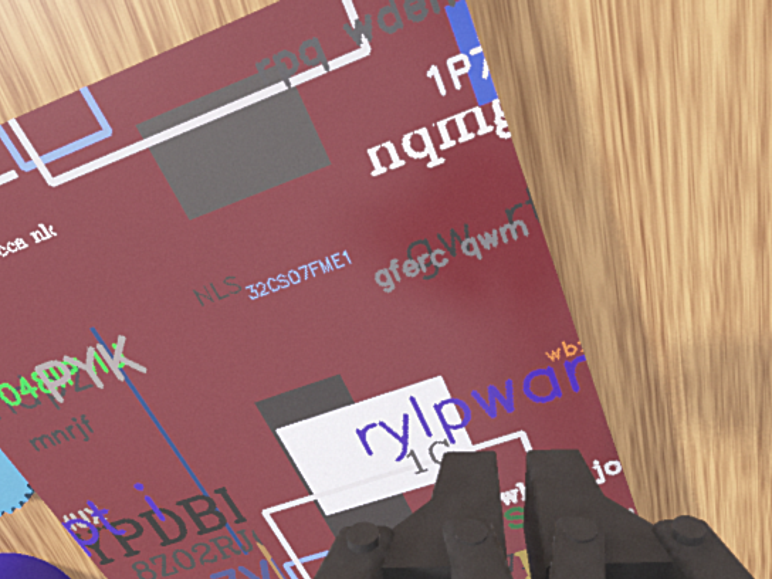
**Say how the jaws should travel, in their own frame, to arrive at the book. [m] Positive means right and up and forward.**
-0.049, 0.010, 0.050

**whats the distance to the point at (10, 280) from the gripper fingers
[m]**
0.121

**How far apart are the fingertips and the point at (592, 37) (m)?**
0.103

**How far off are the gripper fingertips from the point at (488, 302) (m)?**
0.050

